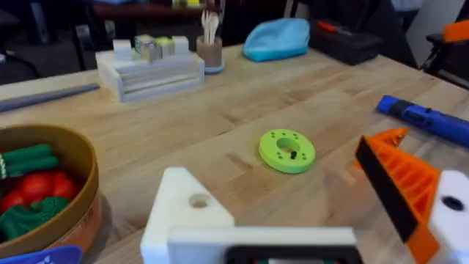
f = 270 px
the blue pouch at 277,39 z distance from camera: 72.7 centimetres.
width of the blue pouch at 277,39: 9.8 centimetres.
